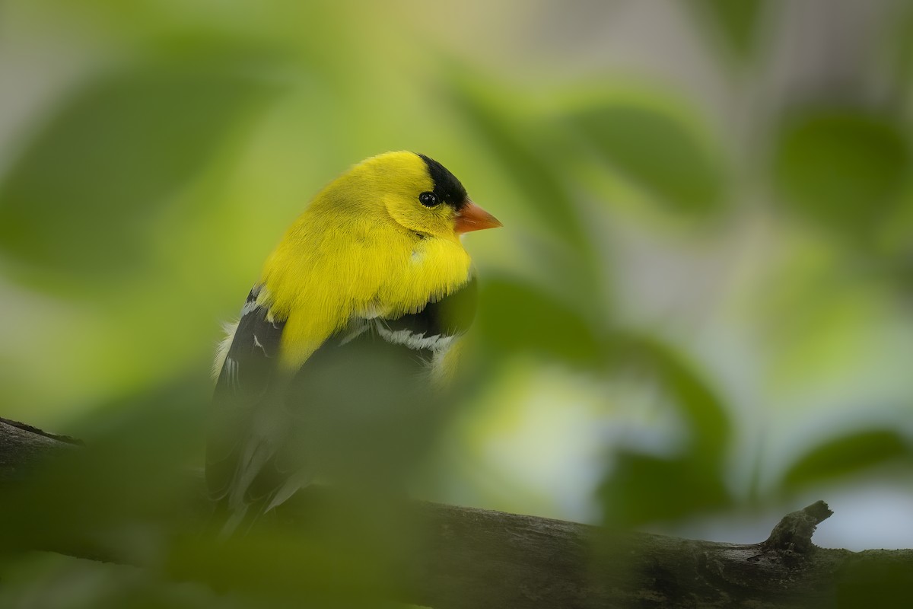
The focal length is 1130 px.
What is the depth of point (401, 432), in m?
0.127
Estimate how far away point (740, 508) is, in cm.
12.6
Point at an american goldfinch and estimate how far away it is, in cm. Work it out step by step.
Pixel: (338, 307)
Edges: (211, 494), (447, 170)
Span in the image = sqrt((447 - 211)^2 + (494 - 170)^2) = 401 px
Physical span ≈ 9.0 cm
Distance from the camera = focal length * physical span / span in the image = 1130 * 9.0 / 401 = 25.4 cm
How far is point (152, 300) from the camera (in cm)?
13.4
